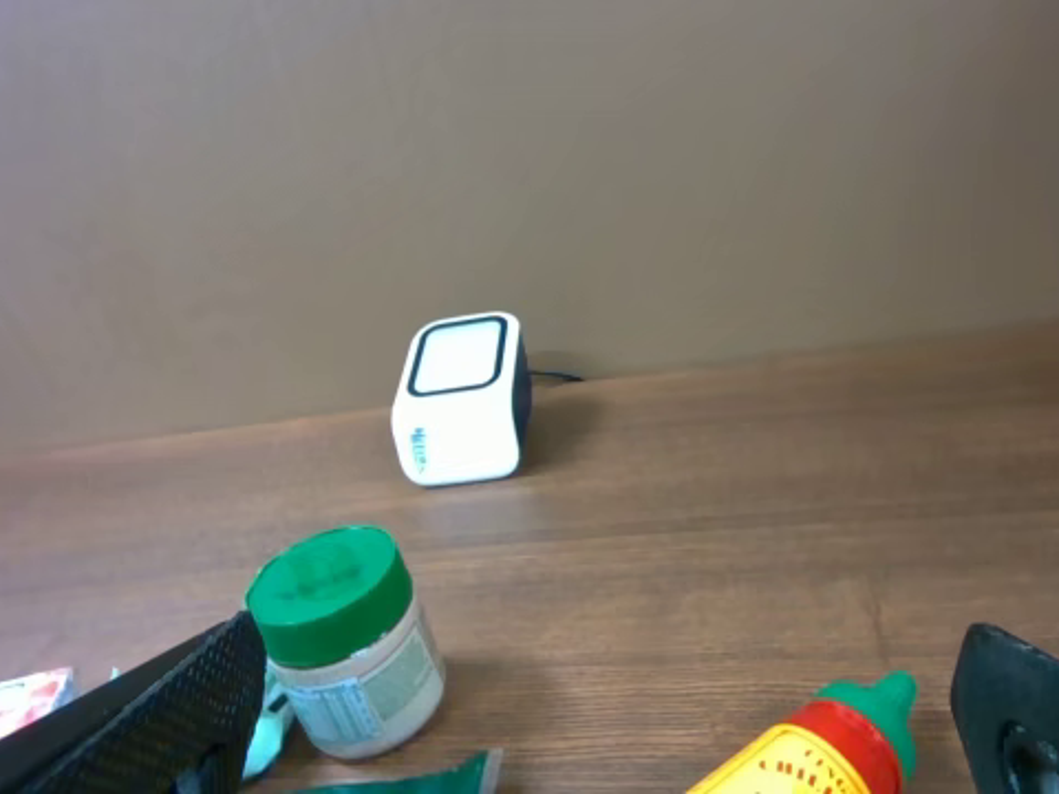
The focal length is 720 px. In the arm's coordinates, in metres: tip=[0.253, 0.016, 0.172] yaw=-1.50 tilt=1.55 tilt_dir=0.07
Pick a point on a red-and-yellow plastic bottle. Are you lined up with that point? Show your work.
Red-and-yellow plastic bottle: pixel (839, 750)
Going straight down, the gripper lands: below the image
Offset right in the image: about 0.050 m
Offset up in the image: about 0.086 m
Image right, in the arm's axes = (cos(yaw), sin(yaw)) = (cos(-1.50), sin(-1.50)) = (0.071, -0.997)
Image up, in the arm's axes = (-sin(yaw), cos(yaw)) = (0.997, 0.071)
Move = offset right * image right + offset up * image up = 0.050 * (0.071, -0.997) + 0.086 * (0.997, 0.071) = (0.089, -0.044) m
Target = tip + move = (0.253, 0.016) + (0.089, -0.044) = (0.342, -0.028) m
Length of the move = sqrt(0.089^2 + (-0.044)^2) = 0.099 m
Lined up (within 0.02 m)? 0.099 >= 0.02, so no
